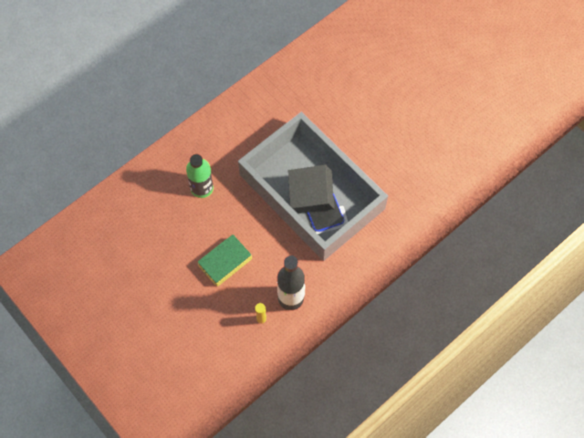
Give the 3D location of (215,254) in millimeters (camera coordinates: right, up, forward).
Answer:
(-175, -81, 2133)

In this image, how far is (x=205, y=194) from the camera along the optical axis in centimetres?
220.8

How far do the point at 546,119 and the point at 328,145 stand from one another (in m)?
0.562

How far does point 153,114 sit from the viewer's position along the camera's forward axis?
332.2 cm

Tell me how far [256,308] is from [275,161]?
0.409 meters

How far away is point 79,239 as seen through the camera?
7.146 ft

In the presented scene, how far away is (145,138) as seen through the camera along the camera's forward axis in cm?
328.4

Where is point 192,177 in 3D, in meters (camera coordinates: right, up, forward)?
(-0.227, 0.095, 2.125)

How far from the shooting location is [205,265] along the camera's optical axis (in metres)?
2.122

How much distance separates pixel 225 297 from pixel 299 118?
1.522 ft

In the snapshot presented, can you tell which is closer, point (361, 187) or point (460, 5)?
point (361, 187)

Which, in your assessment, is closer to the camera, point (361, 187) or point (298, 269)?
point (298, 269)

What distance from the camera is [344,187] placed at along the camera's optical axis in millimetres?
2228

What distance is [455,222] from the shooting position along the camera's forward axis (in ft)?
7.203

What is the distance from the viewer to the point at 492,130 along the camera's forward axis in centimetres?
229.3

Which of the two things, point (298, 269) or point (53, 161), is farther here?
point (53, 161)

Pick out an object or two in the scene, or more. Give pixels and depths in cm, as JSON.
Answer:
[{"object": "sponge", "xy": [224, 260], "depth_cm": 212.7}]

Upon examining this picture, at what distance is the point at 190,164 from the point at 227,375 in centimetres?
48.2
